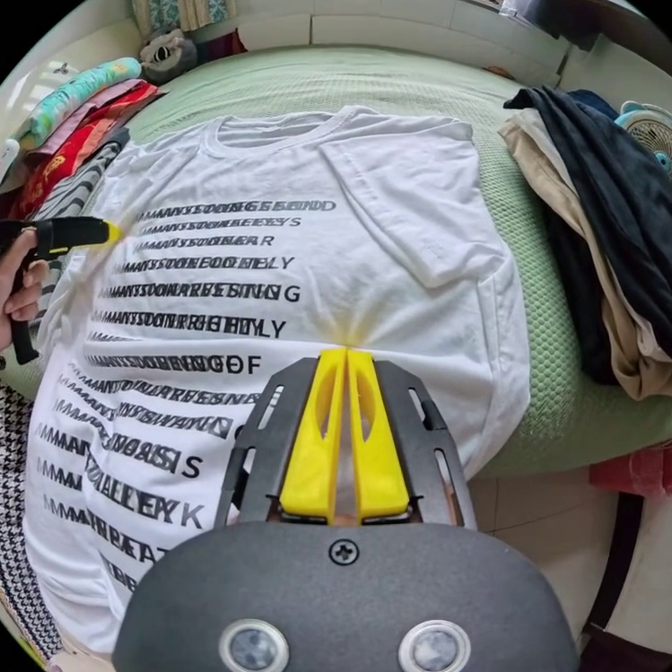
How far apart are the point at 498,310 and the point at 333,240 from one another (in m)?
0.130

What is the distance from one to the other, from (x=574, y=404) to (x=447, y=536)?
186 millimetres

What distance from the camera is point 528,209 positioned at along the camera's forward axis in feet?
0.635

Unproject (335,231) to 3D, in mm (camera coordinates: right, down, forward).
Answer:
(-1, -82, 188)

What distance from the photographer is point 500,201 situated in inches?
7.74

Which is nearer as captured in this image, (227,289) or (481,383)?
(481,383)

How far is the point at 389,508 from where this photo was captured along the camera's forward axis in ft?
0.176

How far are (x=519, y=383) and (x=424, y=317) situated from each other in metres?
0.078

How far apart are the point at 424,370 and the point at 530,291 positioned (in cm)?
11.6

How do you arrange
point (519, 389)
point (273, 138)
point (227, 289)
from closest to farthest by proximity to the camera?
1. point (519, 389)
2. point (227, 289)
3. point (273, 138)

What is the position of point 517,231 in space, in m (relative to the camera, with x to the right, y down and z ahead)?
(0.165, -0.101, 0.185)

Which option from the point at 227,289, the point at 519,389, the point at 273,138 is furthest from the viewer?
the point at 273,138

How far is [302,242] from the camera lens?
184 millimetres

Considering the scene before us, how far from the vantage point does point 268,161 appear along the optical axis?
9.21 inches

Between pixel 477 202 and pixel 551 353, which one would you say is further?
pixel 477 202

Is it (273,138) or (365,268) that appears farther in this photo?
(273,138)

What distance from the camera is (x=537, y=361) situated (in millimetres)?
142

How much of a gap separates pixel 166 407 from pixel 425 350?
0.559ft

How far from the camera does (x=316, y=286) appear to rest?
0.166 m

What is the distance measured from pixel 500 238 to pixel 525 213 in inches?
3.04

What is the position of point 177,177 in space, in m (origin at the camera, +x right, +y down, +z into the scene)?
(-0.193, -0.195, 0.237)

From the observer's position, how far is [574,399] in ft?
0.438

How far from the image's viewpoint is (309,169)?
22.5 cm
